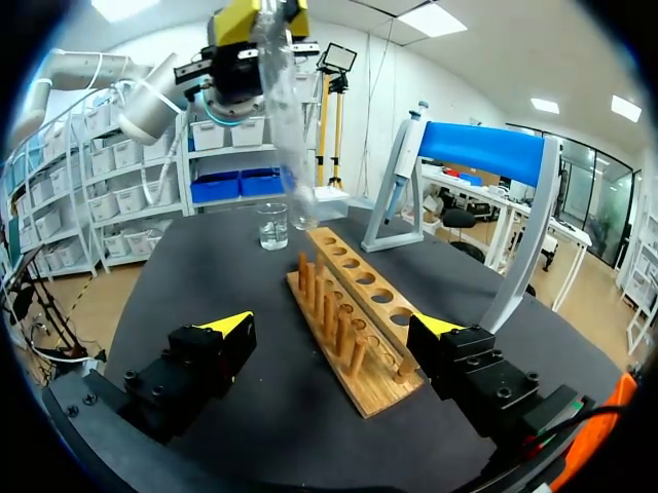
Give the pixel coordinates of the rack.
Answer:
[350,308]

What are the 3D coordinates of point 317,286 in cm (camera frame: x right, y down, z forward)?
(-1.8, 5.0, 23.0)

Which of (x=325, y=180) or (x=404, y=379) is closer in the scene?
(x=404, y=379)

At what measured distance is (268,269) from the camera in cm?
37.4

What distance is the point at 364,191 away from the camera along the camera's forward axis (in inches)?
110.64

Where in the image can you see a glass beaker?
(272, 225)

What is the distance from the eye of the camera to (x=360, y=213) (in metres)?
0.663

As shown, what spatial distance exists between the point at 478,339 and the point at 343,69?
199.7 cm

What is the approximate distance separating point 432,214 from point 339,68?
1.799 metres

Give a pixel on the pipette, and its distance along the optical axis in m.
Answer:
(404, 145), 0.323 m

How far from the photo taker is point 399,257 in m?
0.428

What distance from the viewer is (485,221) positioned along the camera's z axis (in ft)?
10.343

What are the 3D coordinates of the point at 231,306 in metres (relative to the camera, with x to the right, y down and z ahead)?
(-0.148, 0.097, 0.282)

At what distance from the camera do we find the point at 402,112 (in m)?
2.546

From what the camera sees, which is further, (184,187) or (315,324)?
(184,187)

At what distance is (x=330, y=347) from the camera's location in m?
0.216

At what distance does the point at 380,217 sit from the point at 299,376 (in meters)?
0.324

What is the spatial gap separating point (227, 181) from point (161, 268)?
139.3 cm

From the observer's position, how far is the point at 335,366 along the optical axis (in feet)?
0.639

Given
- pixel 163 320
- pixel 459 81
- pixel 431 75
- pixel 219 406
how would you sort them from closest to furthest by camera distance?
1. pixel 219 406
2. pixel 163 320
3. pixel 431 75
4. pixel 459 81
